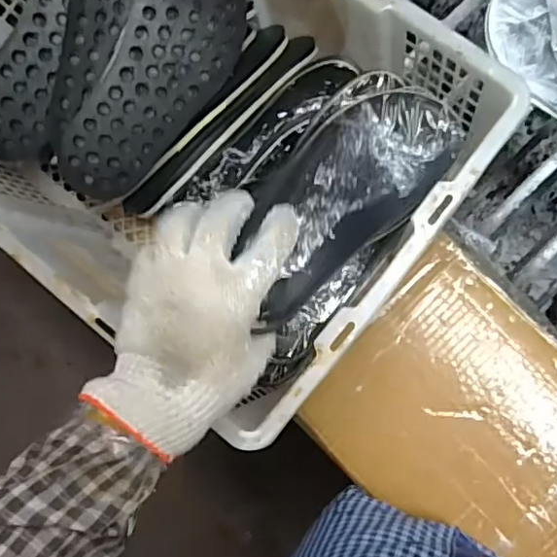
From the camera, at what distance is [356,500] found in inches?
21.28

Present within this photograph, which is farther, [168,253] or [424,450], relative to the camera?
[424,450]

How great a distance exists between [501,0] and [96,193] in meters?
0.478

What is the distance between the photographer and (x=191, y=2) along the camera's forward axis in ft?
1.793

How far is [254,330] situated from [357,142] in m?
0.176

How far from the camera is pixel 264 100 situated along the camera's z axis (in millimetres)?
584

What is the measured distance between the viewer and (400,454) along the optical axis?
57.3 centimetres

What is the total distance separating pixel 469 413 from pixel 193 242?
336mm

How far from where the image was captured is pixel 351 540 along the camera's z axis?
0.450 m

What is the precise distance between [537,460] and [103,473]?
0.411 meters

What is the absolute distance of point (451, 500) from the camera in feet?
1.814

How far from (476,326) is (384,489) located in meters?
0.188

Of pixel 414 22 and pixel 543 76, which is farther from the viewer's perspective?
pixel 543 76

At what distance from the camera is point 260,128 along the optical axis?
590mm

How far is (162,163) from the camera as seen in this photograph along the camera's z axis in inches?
23.78

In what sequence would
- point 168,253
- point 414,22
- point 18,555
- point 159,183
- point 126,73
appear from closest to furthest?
point 18,555 → point 168,253 → point 414,22 → point 126,73 → point 159,183

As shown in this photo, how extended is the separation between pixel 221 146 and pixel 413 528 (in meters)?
0.396

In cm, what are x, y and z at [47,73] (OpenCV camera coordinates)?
(-21.9, -19.6, 58.7)

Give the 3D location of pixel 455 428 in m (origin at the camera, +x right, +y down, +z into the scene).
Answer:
(0.176, 0.149, 0.560)

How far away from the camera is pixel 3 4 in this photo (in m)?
0.597

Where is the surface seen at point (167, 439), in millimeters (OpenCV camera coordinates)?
(-65, 97, 351)

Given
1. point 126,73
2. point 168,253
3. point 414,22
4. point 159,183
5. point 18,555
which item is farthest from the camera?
point 159,183

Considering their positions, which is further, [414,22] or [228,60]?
[228,60]
